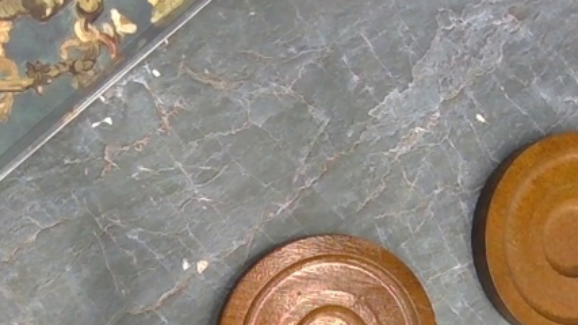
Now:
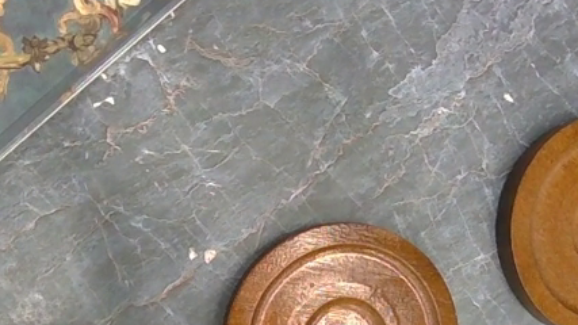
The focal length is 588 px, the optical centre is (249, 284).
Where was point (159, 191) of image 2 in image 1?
[153, 205]
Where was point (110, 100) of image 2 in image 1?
[108, 121]
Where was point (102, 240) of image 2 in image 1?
[100, 251]
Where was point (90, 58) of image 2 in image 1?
[89, 82]
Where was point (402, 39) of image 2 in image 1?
[380, 64]
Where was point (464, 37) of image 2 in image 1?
[438, 62]
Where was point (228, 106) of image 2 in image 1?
[218, 126]
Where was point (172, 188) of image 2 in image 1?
[166, 203]
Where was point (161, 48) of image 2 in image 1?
[156, 72]
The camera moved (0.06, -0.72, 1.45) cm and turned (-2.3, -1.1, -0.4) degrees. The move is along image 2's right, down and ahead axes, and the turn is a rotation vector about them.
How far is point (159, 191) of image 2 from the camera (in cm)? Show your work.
Same point in image 1: (153, 205)
Lens distortion: small
With the camera's turn undone = (153, 205) rotated by (2.3, 1.1, 0.4) degrees = (165, 180)
Disparity in y = 180 - 191 = -11 px
Pixels from centre = 180 - 284 = -104 px
Depth = (focal length × move down - pixels from centre × move ahead) / disparity = (588 × (-0.72) - (-104) × 1.45) / (-11) = (-423.36 - (-150.8)) / (-11) = -272.56 / (-11) = 24.8 cm
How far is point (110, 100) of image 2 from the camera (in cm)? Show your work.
Same point in image 1: (108, 121)
Lens distortion: small
With the camera's turn undone = (108, 121) rotated by (2.3, 1.1, 0.4) degrees = (119, 95)
Disparity in x = 119 - 110 = 9 px, too small to triangulate
Depth by eye ≈ 25.0 cm
